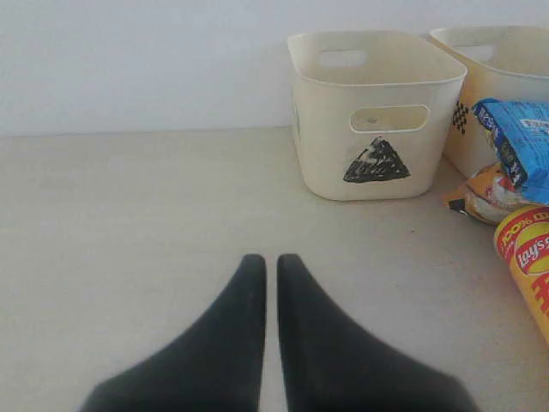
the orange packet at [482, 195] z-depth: 404 mm
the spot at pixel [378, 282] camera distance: 386 mm
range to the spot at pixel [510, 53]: 623 mm
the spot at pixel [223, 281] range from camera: 392 mm
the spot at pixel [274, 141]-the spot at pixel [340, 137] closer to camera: the spot at pixel [340, 137]
